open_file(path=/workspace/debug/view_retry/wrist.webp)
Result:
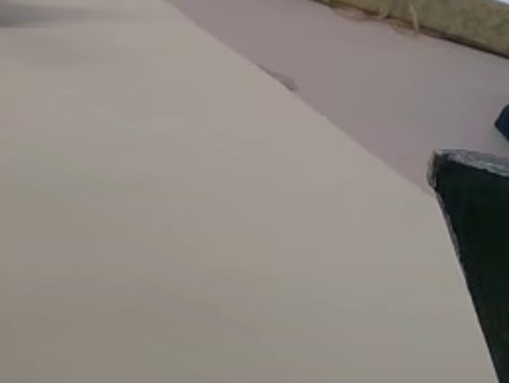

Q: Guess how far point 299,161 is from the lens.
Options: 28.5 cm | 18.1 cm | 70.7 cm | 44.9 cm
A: 44.9 cm
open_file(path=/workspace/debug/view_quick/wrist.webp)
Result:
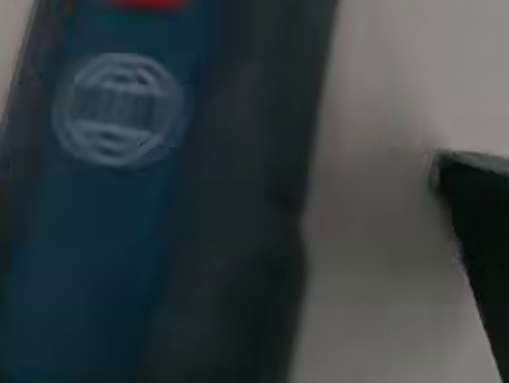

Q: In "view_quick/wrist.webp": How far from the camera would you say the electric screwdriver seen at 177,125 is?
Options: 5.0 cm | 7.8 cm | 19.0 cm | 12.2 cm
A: 7.8 cm
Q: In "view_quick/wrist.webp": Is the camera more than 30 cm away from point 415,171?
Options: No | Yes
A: No
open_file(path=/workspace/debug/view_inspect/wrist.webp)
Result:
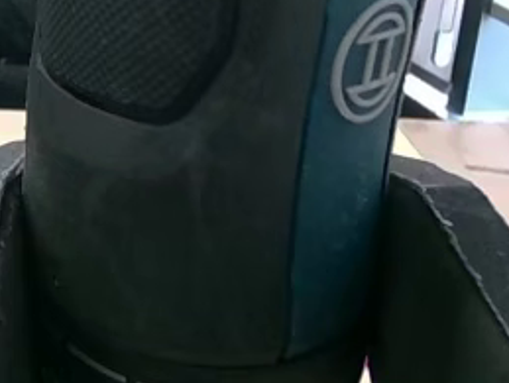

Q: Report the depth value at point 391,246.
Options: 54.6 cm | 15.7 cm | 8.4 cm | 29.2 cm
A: 8.4 cm
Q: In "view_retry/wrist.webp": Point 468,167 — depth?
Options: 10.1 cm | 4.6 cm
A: 10.1 cm
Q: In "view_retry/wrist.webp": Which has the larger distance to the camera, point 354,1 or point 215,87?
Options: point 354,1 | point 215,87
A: point 354,1
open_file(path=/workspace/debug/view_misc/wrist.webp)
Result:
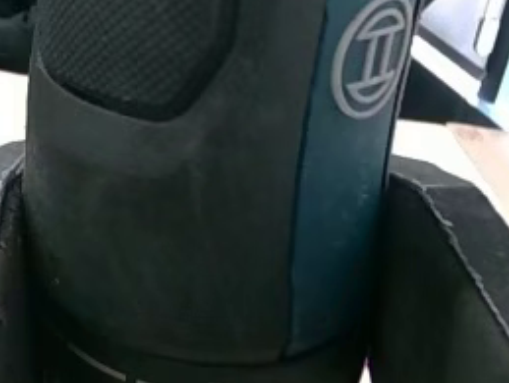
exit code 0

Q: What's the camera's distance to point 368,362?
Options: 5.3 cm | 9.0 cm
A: 9.0 cm
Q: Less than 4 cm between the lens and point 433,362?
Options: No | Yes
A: No
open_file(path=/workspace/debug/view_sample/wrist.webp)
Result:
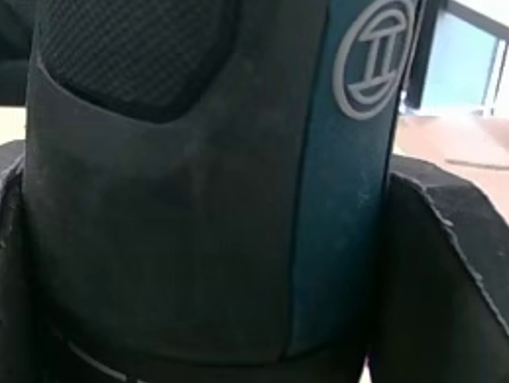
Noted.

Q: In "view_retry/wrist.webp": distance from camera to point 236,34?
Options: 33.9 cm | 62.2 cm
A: 62.2 cm
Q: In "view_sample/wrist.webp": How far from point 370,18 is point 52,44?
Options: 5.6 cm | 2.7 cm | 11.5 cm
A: 2.7 cm
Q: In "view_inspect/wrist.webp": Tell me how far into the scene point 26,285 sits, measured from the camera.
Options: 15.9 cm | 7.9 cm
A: 7.9 cm
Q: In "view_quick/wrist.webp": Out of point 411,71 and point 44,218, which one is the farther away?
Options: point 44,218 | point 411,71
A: point 411,71
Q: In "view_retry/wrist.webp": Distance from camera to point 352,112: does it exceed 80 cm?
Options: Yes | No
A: No
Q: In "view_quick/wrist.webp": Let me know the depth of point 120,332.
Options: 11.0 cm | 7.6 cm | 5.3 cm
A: 7.6 cm
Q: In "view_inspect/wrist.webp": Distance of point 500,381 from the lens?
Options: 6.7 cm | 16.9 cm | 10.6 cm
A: 6.7 cm
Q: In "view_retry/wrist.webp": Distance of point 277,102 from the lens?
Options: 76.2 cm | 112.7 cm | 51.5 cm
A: 51.5 cm
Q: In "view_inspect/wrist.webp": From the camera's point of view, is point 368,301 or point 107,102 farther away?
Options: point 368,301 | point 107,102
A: point 368,301
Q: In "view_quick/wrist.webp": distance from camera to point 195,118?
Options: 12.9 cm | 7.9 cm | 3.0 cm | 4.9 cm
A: 7.9 cm
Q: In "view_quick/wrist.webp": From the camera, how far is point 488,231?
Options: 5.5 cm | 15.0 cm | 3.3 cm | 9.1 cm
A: 9.1 cm
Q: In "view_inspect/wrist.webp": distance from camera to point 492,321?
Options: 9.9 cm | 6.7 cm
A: 6.7 cm
